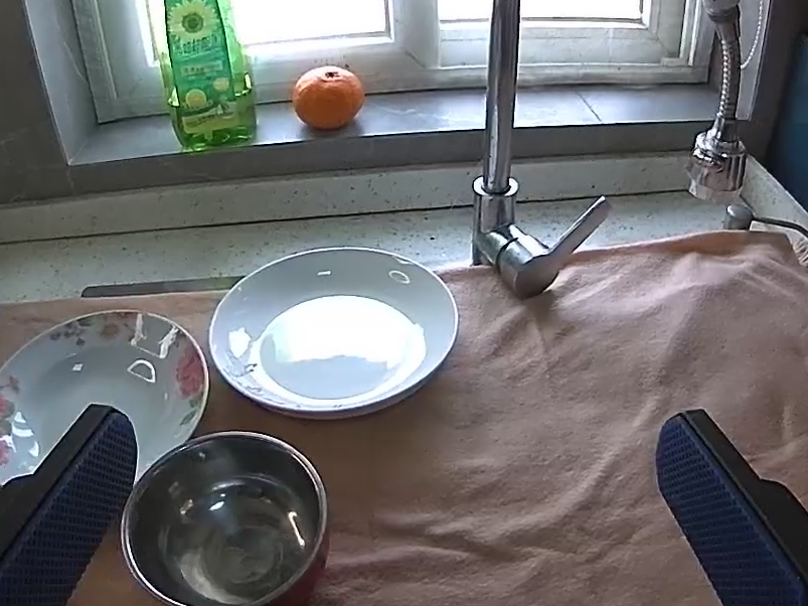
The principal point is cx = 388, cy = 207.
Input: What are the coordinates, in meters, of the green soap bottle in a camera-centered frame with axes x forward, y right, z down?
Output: 0.583, -0.183, -0.147
